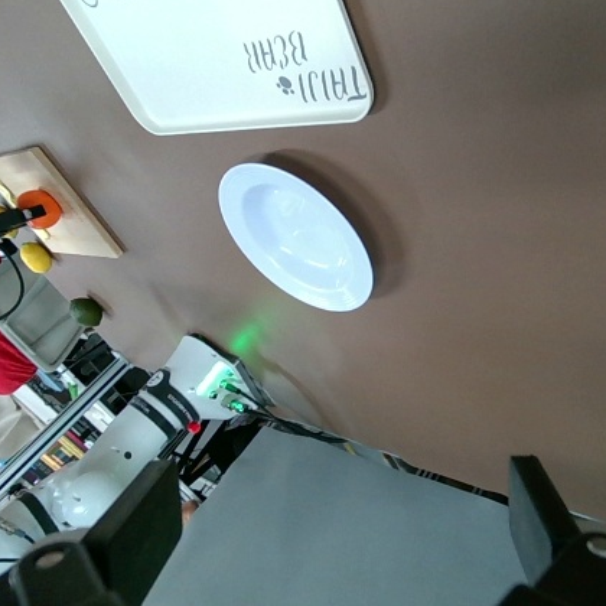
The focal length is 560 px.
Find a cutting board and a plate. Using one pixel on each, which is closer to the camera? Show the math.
Cutting board: pixel (19, 172), depth ~ 104.4 cm
Plate: pixel (287, 230), depth ~ 69.4 cm
Depths: 69.4 < 104.4
Closer to the camera: plate
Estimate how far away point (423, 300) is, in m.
0.657
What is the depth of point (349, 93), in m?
0.501
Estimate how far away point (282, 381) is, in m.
1.088
